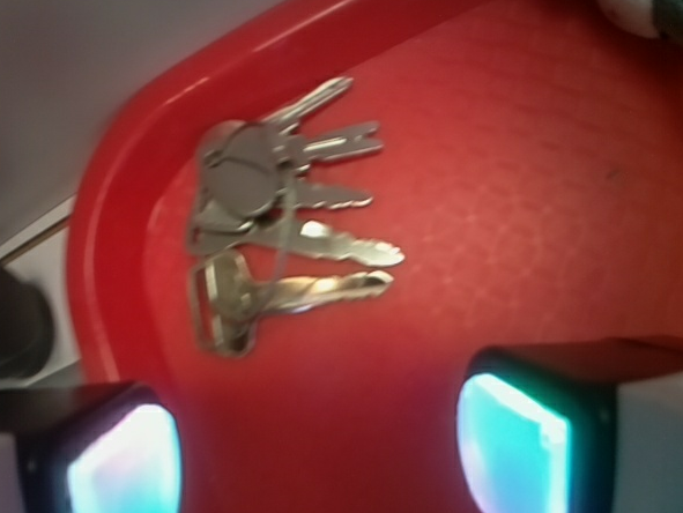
Is the keys at column 277, row 225 out past 20 cm from the camera? Return JSON.
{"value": false}
For this image, determine the depth of the surface at column 326, row 361. Answer in cm. Return JSON.
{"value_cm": 9.9}
depth from camera for the surface at column 125, row 186
Answer in cm. Return JSON.
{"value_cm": 10.6}
